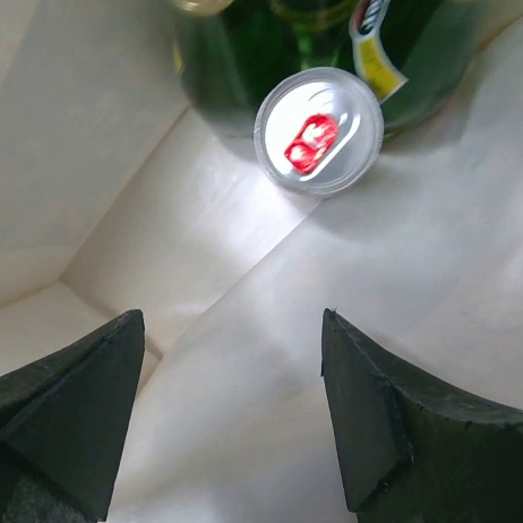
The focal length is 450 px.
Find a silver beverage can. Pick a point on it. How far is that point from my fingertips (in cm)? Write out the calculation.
Where the fingertips would meet: pixel (230, 322), depth ~ 14.9 cm
Silver beverage can: pixel (319, 122), depth ~ 18.4 cm
Forward = object depth - fingertip depth = 18.4 - 14.9 = 3.5 cm
Right of the fingertips ~ 3.6 cm
Down from the fingertips ~ -7.8 cm
Straight-line distance = sqrt(forward**2 + right**2 + down**2) = sqrt(3.5**2 + 3.6**2 + (-7.8)**2) = 9.3 cm
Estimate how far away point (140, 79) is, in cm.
25.6
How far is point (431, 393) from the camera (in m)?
0.081
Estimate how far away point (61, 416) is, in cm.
8.7
